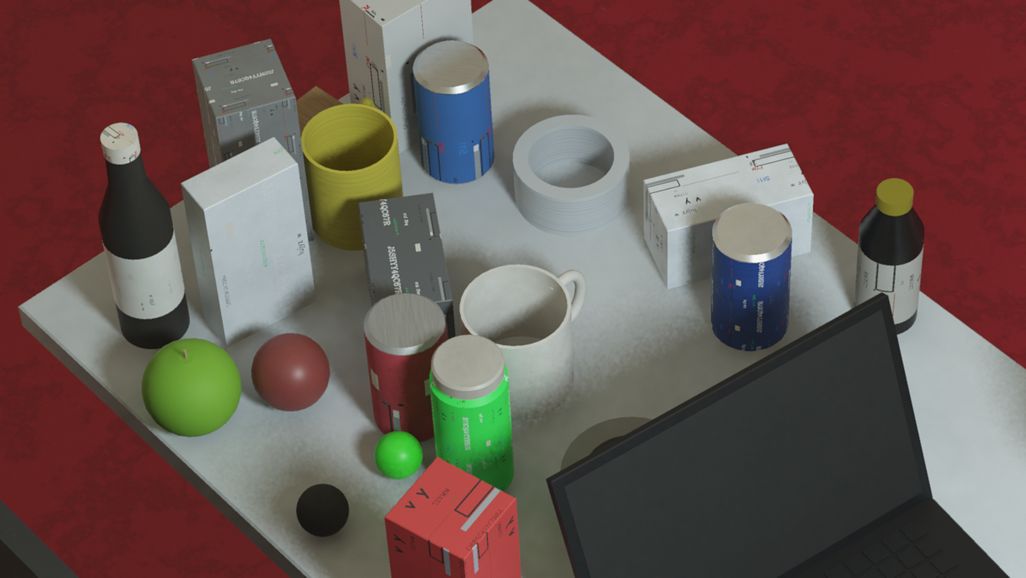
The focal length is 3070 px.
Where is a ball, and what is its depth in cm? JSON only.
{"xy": [398, 455], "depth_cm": 249.8}
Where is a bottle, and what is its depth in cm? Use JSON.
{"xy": [891, 252], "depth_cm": 252.8}
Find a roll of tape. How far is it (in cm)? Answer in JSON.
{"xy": [571, 202], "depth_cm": 266.4}
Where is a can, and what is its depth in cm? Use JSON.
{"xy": [750, 276], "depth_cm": 252.4}
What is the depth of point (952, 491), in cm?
249.6
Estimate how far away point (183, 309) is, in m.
2.622
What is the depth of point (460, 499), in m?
2.286
